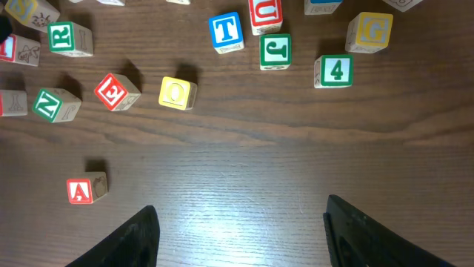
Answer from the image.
- After rotating the image a quarter turn to the right, would the block at pixel [369, 30] sit above or below the cube at pixel [117, 93]?
- below
- Suppose the cube at pixel [117, 93] is to be moved into the block at pixel [369, 30]'s column of the photo. Is the needed shift toward the left?
- no
